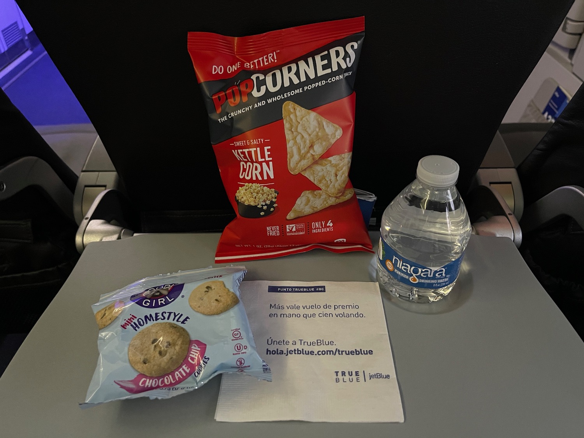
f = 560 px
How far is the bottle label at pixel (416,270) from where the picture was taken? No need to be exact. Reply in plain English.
About 0.41 metres from the camera.
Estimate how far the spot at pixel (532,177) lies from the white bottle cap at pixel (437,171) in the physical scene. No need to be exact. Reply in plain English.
About 0.23 metres apart.
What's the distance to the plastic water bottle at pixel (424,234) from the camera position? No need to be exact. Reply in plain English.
It's about 0.47 metres away.
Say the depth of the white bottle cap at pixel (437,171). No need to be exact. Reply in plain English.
I'd say 0.39 metres.
